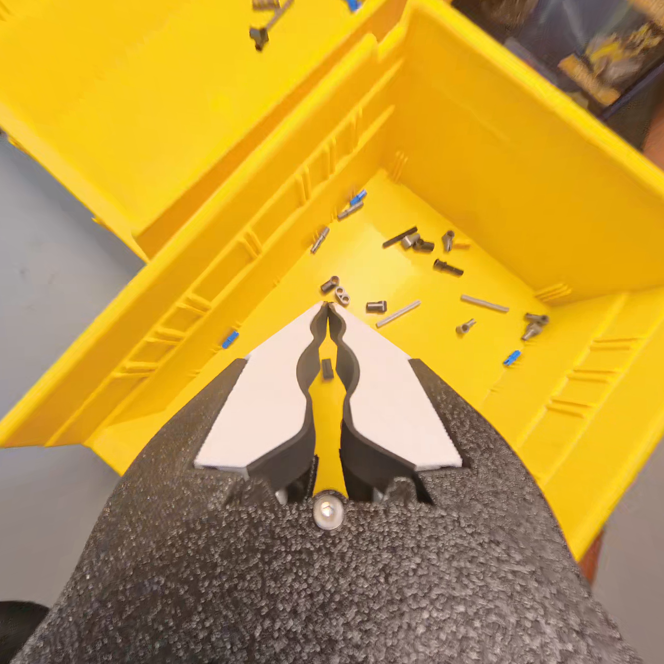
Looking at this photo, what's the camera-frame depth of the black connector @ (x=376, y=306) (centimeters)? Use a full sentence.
The black connector @ (x=376, y=306) lies at roughly 21.3 cm from the camera.
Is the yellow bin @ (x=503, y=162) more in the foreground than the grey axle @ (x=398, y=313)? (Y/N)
Y
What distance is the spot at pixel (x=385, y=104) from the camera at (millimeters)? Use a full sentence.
In this image, the depth of the spot at pixel (x=385, y=104) is roughly 178 mm.
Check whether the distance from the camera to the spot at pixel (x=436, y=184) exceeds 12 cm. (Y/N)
Y
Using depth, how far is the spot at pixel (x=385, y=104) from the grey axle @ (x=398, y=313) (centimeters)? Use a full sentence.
As the crow flies, the spot at pixel (x=385, y=104) to the grey axle @ (x=398, y=313) is 13.7 cm.
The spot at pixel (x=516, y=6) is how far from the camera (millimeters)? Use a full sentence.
Along the camera's viewing axis, the spot at pixel (x=516, y=6) is 199 mm out.
